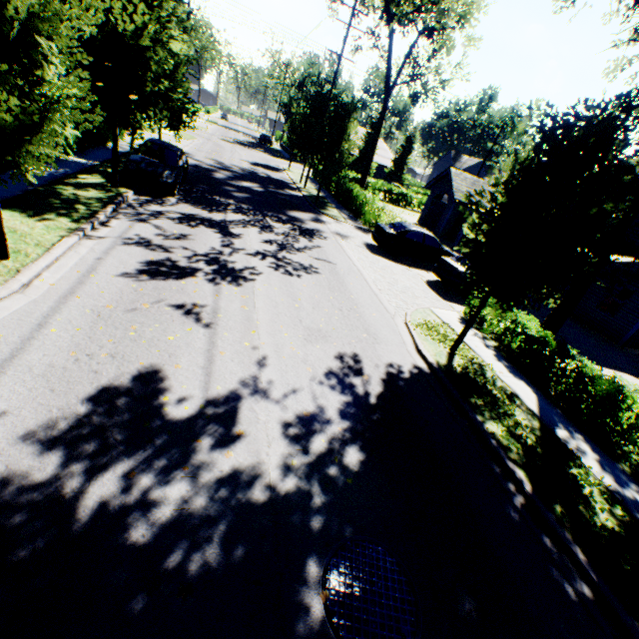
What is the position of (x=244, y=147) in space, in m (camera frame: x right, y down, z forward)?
(-9.74, -22.25, 41.28)

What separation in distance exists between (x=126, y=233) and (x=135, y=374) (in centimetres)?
607

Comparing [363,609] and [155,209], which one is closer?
[363,609]

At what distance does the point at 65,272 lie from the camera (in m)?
6.77

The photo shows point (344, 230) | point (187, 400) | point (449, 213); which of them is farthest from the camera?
point (449, 213)

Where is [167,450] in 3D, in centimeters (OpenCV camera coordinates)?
(-198, 170, 415)

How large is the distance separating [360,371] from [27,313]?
6.21 metres

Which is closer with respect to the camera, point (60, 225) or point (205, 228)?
point (60, 225)

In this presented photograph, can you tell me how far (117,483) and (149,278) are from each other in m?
5.17

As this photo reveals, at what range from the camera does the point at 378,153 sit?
2215 inches

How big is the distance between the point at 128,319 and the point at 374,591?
5.78 m

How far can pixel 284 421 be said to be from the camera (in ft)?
16.9

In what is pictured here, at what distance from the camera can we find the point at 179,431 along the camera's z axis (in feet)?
14.5

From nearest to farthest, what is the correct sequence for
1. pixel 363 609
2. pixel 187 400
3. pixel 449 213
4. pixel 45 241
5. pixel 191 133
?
pixel 363 609
pixel 187 400
pixel 45 241
pixel 449 213
pixel 191 133

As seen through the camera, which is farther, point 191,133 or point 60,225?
point 191,133

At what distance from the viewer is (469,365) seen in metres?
8.60

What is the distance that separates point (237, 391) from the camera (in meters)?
5.38

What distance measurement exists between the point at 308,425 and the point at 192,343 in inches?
106

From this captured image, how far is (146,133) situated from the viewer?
25922 millimetres

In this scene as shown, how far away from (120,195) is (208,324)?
8.15m

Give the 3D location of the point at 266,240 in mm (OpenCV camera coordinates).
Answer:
(-2100, -3121, 12562)

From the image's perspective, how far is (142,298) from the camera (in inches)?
269

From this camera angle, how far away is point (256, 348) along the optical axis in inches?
257
